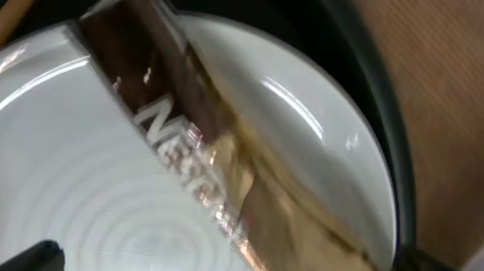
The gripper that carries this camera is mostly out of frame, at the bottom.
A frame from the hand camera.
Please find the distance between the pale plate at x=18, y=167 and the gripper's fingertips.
8.5cm
